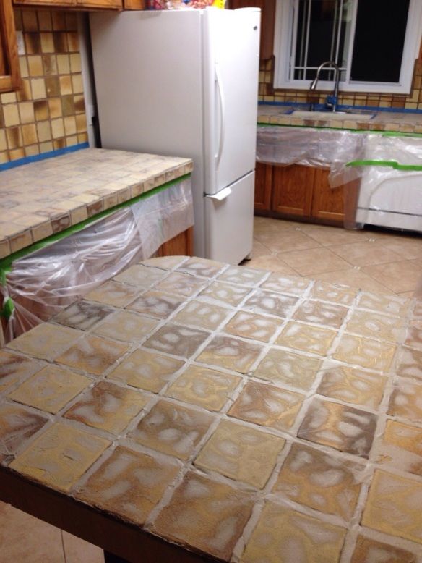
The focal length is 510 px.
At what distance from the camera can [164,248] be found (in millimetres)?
2586

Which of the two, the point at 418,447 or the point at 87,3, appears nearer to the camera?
the point at 418,447

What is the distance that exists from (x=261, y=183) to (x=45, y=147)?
200 cm

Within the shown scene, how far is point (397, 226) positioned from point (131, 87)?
2.24 m

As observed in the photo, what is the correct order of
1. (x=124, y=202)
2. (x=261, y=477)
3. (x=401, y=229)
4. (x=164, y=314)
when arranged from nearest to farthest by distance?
(x=261, y=477) → (x=164, y=314) → (x=124, y=202) → (x=401, y=229)

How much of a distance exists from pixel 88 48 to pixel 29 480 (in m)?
2.54

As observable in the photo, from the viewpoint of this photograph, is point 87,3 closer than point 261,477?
No

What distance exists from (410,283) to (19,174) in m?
2.35

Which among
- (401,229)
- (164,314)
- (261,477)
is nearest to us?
(261,477)

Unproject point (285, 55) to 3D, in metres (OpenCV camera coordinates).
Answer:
(0.63, -1.90, 4.30)

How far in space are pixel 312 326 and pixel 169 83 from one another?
186cm

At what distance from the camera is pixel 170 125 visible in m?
2.67

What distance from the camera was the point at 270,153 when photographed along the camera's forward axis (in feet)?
13.0

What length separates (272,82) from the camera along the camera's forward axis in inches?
173

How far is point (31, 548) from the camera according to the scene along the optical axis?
1.62 meters

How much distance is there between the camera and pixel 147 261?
151 cm

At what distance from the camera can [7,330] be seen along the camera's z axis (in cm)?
167

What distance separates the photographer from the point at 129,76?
2656 mm

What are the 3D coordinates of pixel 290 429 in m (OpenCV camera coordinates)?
(0.13, 0.24, 0.83)

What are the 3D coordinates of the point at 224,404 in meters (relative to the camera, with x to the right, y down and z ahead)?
(0.02, 0.21, 0.88)

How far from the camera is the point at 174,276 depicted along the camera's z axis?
1.39 metres

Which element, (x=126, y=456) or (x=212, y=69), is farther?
(x=212, y=69)

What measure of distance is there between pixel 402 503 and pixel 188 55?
7.46ft
